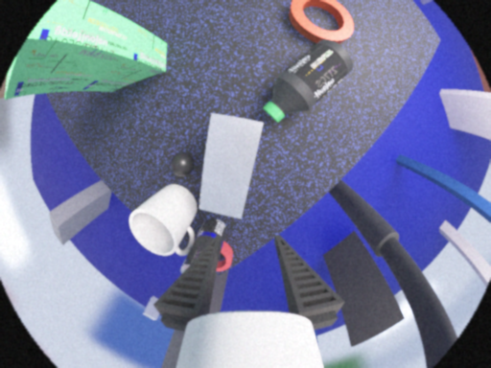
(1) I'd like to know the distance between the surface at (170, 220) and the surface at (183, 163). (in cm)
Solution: 9 cm
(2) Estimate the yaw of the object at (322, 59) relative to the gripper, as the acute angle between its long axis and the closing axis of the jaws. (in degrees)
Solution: 45 degrees
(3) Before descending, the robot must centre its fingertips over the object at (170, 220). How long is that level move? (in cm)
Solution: 17 cm
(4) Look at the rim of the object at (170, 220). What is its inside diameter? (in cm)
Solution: 8 cm
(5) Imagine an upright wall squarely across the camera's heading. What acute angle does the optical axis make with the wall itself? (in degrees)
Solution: 23 degrees
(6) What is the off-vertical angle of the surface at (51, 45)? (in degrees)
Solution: 0 degrees
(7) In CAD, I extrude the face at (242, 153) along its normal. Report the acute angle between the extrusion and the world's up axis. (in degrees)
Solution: 0 degrees
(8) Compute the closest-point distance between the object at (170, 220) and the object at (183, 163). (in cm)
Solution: 3 cm
